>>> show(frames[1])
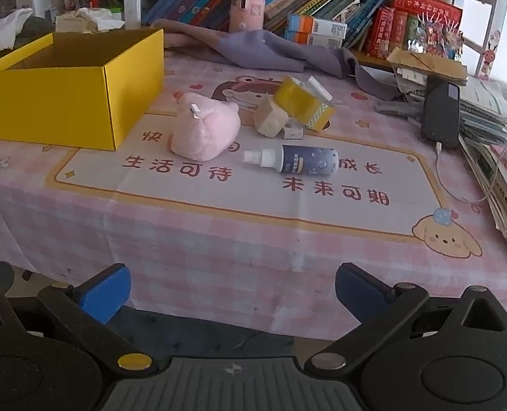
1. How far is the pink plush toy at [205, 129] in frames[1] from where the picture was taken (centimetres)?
36.2 cm.
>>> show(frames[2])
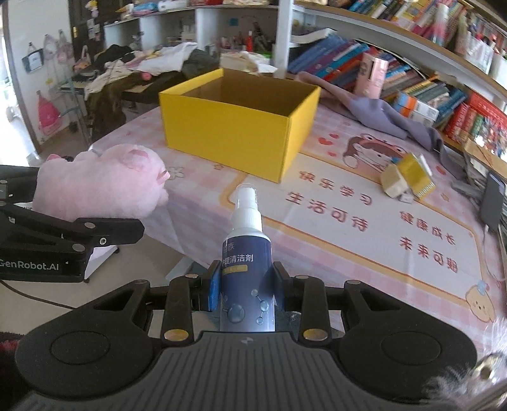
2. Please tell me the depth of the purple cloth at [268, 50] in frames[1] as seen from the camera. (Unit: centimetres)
Maybe 66.9 cm.
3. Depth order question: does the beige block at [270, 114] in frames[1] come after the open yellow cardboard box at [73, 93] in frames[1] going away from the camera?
yep
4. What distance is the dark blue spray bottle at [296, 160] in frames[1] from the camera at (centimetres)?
Estimated at 38.6 cm.
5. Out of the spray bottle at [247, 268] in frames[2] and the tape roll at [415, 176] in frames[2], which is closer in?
The spray bottle is the nearer one.
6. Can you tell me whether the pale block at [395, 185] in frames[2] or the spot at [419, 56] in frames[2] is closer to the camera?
The pale block at [395, 185] in frames[2] is nearer the lens.
